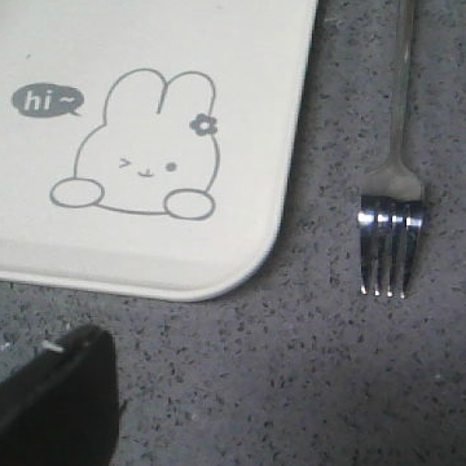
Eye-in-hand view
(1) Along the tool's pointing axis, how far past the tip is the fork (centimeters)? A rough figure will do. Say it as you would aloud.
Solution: thirteen centimetres
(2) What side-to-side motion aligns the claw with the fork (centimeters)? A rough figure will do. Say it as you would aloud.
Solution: right by three centimetres
